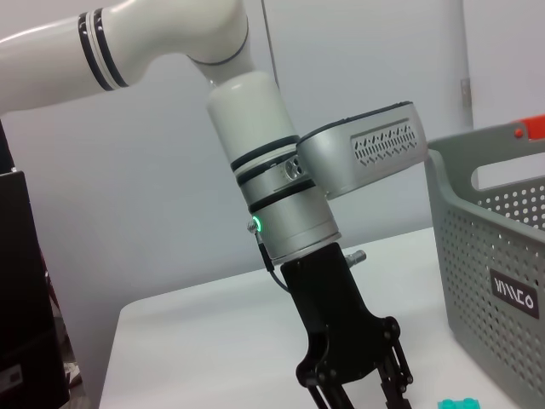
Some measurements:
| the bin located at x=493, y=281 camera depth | 15.7 in |
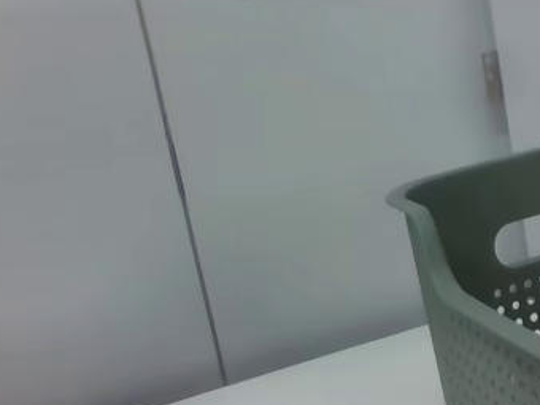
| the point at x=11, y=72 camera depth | 29.9 in |
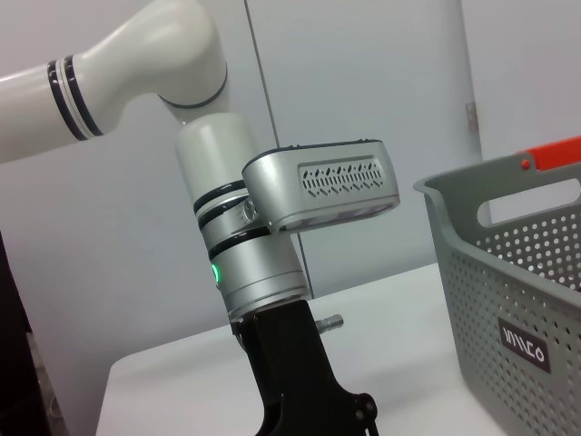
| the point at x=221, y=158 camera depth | 16.1 in |
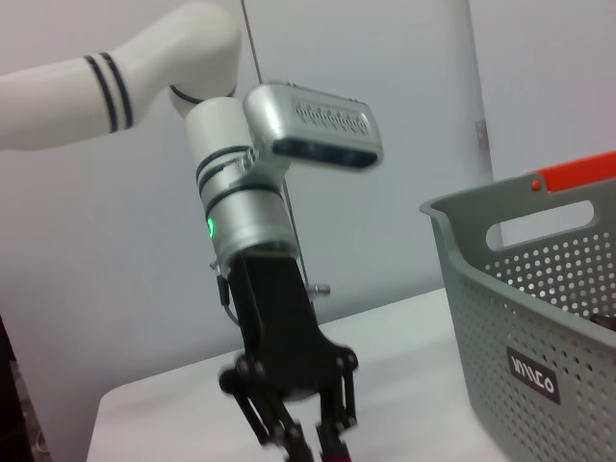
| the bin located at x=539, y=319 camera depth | 13.5 in |
